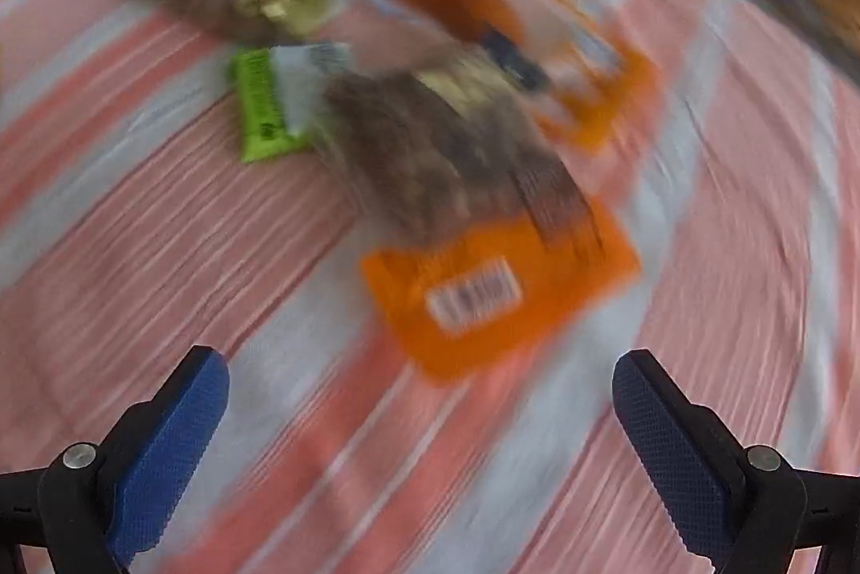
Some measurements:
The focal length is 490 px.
### How far does the small green packet @ column 277, row 82 sit from the orange packet @ column 505, row 285? I need it in mm. Answer in a sentence.
I get 122 millimetres.

### To pick up the orange packet @ column 505, row 285, how wide is it across? I need it in mm. Tell me briefly.
Close to 44 millimetres.

### How far away does the small green packet @ column 277, row 82 sit from the point where this was shot? I need it in mm. Tell me briefly.
Roughly 194 millimetres.

### Give me the range from the camera to the orange packet @ column 505, row 285. I need it in mm. Answer in a sentence.
Its depth is about 165 millimetres.

